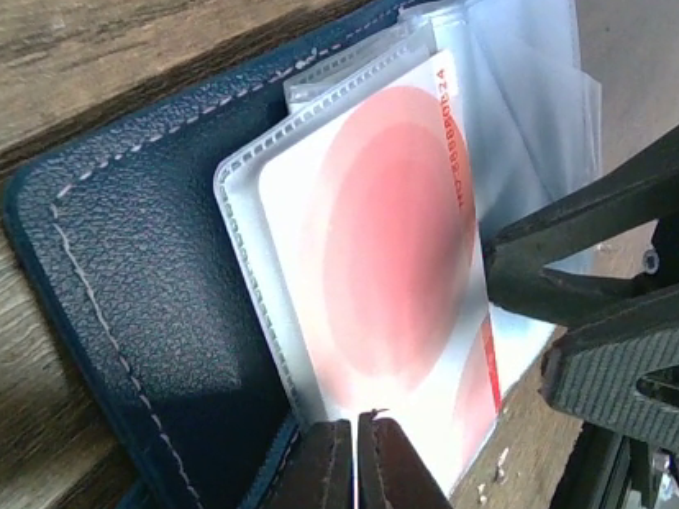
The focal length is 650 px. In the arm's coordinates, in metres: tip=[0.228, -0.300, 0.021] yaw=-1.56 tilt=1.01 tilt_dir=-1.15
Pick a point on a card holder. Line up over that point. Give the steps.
Card holder: at (112, 217)
Where the gripper would land: (282, 436)
Offset right in the picture ≈ -0.033 m
Offset up in the picture ≈ 0.038 m
Picture right, in the arm's axes = (cos(yaw), sin(yaw)) = (cos(-1.56), sin(-1.56)) = (0.011, -1.000)
Picture up, in the arm's axes = (-sin(yaw), cos(yaw)) = (1.000, 0.011)
Move = offset right × picture right + offset up × picture up = -0.033 × (0.011, -1.000) + 0.038 × (1.000, 0.011) = (0.038, 0.033) m
New position = tip + move = (0.228, -0.300) + (0.038, 0.033) = (0.266, -0.267) m
Length of the move = √(0.038² + 0.033²) = 0.050 m
Already lined up (within 0.02 m)? 0.050 ≥ 0.02, so no
